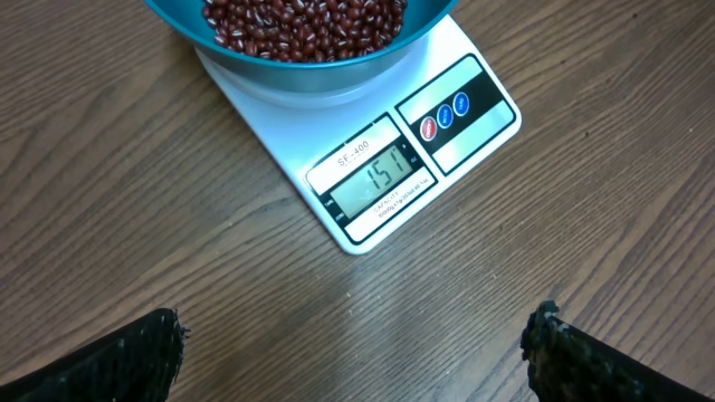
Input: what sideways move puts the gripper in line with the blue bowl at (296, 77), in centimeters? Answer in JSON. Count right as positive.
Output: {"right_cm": -2.7}
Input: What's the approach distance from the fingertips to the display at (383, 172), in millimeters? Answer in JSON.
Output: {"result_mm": 142}
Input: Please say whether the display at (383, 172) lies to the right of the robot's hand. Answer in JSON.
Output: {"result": true}
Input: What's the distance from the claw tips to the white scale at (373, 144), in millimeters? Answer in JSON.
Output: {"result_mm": 150}
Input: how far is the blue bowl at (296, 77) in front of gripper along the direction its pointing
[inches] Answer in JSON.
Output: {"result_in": 3.7}
